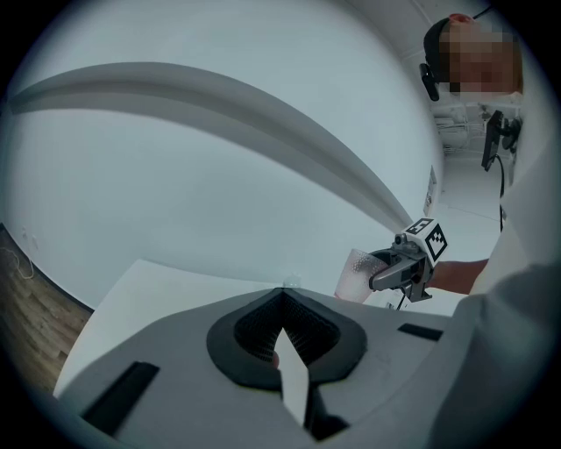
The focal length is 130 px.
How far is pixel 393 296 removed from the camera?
1371mm

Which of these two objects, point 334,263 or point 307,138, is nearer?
point 307,138

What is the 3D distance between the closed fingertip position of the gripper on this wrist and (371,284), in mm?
159

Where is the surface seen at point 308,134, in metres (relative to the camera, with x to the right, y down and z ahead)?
(0.114, -0.385, 0.495)

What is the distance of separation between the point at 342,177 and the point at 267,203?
1.471ft

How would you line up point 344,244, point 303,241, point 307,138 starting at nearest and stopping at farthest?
point 307,138, point 303,241, point 344,244

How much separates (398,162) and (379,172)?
26.1cm

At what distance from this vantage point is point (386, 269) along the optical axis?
0.181 meters

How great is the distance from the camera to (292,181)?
1.925 feet

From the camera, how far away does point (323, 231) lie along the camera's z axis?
0.722m

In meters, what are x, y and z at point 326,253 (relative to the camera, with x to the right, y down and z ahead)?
(0.276, 0.177, 0.774)

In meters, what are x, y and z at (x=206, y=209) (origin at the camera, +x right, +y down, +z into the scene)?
(-0.300, -0.064, 0.489)

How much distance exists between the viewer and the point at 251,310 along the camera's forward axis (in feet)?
0.218

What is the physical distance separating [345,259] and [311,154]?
70.8 cm

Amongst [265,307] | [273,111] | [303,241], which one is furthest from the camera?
[303,241]

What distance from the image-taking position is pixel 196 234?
496 millimetres

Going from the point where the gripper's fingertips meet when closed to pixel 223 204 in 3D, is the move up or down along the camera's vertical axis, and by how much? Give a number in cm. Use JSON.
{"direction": "up", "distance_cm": 13.5}

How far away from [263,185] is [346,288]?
18.86 inches

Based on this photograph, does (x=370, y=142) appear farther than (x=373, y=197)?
No

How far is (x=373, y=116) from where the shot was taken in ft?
1.592

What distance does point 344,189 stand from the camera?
0.703m

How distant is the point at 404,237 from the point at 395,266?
0.296 feet

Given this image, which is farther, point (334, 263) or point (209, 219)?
point (334, 263)

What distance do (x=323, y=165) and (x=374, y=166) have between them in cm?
26.0

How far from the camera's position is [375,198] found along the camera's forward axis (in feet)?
2.725

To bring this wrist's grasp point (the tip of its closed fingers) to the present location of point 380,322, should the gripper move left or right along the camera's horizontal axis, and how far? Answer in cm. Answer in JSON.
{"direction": "right", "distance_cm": 3.9}

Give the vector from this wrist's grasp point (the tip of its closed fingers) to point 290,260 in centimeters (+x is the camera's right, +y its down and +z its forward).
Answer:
(4.1, 13.4, 58.0)
